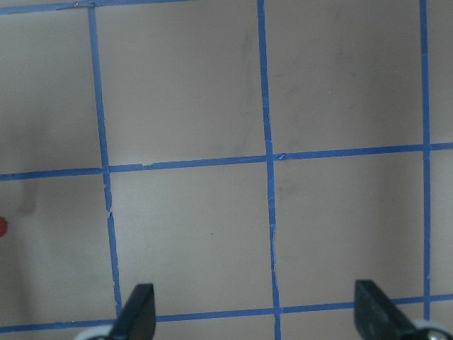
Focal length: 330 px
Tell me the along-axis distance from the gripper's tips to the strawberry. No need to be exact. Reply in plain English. 21 centimeters ahead.
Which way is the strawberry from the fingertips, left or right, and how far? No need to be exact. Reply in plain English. 27 centimeters left.
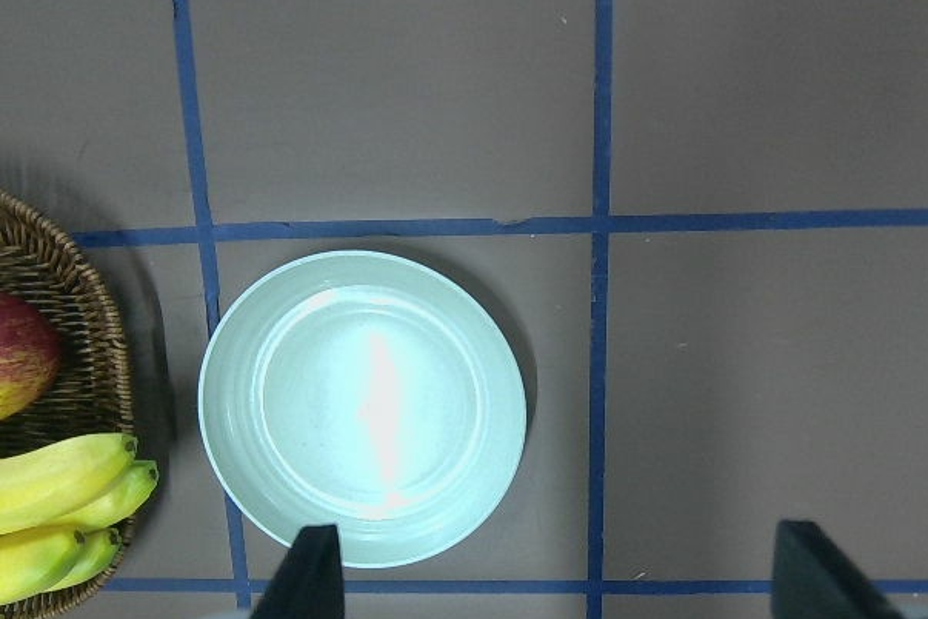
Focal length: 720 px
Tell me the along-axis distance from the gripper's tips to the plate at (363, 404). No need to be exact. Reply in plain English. 29 centimeters ahead.
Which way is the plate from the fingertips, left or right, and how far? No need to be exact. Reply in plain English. 11 centimeters left.
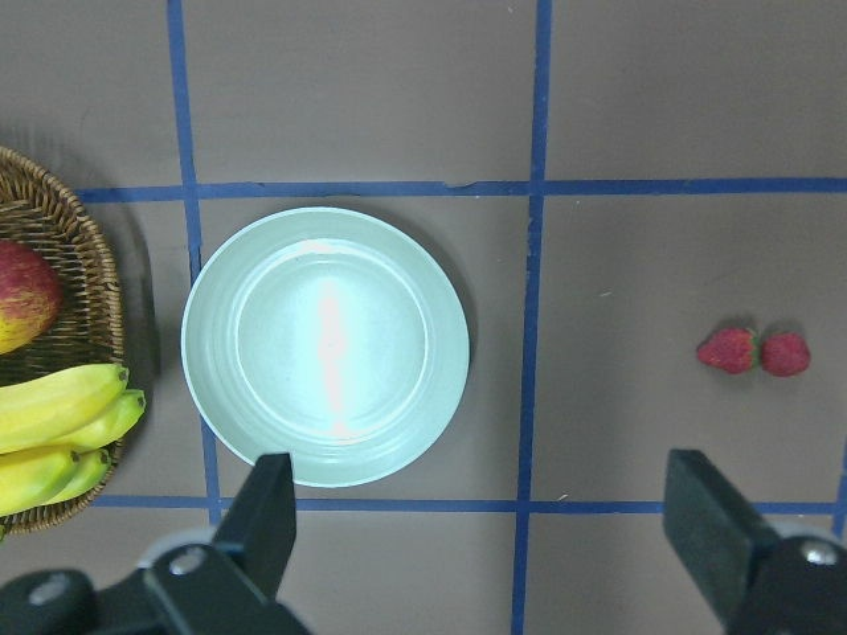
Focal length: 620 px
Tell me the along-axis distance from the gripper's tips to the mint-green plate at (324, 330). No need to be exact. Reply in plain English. 28 centimeters ahead.
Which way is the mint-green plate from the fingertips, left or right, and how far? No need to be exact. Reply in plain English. 10 centimeters left.
